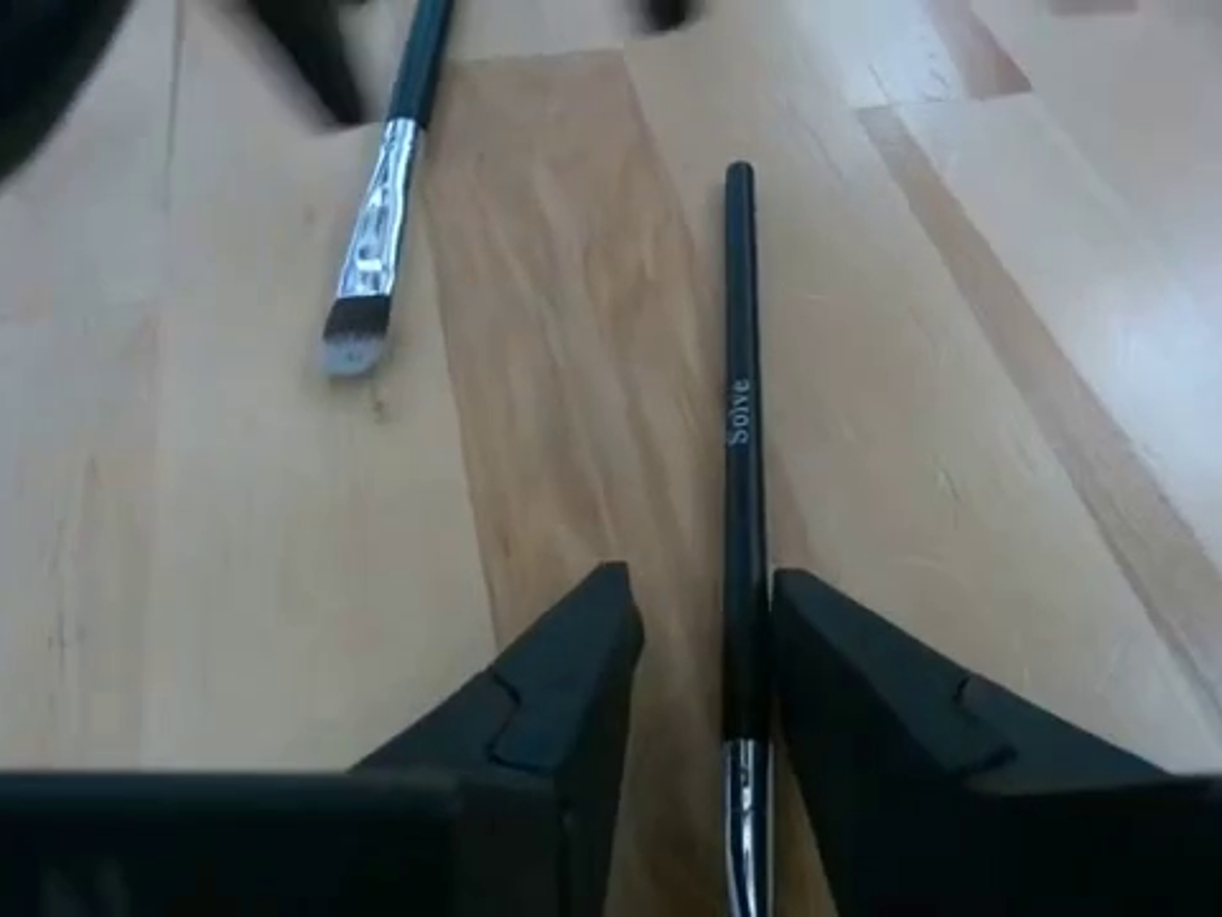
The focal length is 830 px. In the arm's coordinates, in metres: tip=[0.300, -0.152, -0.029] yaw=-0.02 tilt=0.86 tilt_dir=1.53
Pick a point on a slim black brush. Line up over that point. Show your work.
Slim black brush: at (739, 436)
Spot straight below the gripper: (705, 611)
Offset right in the image ≈ 0.005 m
Offset up in the image ≈ 0.021 m
Image right, in the arm's axes = (cos(yaw), sin(yaw)) = (cos(-0.02), sin(-0.02)) = (1.000, -0.020)
Image up, in the arm's axes = (-sin(yaw), cos(yaw)) = (0.020, 1.000)
Move = offset right × image right + offset up × image up = 0.005 × (1.000, -0.020) + 0.021 × (0.020, 1.000) = (0.005, 0.021) m
Goal = tip + move = (0.300, -0.152) + (0.005, 0.021) = (0.305, -0.131) m
Length of the move = √(0.005² + 0.021²) = 0.022 m
Already lined up (within 0.02 m)? 0.022 ≥ 0.02, so no
